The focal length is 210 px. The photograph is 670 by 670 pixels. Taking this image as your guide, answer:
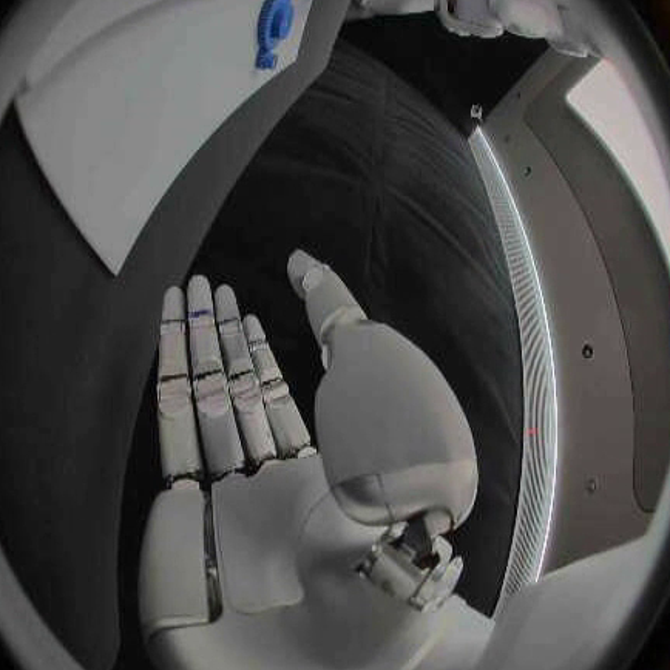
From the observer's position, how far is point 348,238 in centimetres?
76.5

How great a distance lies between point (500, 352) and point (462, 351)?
1.630 feet

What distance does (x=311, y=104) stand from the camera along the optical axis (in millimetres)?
903

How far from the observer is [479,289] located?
115.2 cm

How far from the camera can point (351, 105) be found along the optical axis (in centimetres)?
106.5

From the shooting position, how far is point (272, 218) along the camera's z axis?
64.5cm

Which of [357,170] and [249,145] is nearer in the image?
[249,145]

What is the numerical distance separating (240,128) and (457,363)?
1.040 meters

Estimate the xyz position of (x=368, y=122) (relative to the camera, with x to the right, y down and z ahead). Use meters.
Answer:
(0.239, -1.099, 1.080)

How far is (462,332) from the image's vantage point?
0.960 metres

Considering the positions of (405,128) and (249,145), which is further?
(405,128)

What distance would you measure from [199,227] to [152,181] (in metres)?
0.119

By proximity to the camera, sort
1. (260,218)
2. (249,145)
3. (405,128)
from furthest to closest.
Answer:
(405,128) → (260,218) → (249,145)

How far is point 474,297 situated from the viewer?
3.610 ft

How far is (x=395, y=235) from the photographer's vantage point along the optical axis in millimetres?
890

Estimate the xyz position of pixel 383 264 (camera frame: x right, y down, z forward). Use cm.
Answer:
(19.8, -22.6, 81.4)

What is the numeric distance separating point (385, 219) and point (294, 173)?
0.431 m

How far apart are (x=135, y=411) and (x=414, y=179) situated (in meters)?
1.454

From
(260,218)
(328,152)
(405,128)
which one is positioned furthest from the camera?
(405,128)

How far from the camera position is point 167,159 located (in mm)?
106

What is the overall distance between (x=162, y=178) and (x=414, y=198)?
1.224 m

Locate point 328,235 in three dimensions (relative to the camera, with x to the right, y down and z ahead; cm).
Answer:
(-2.2, -29.2, 72.8)

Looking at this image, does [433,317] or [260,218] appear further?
[433,317]
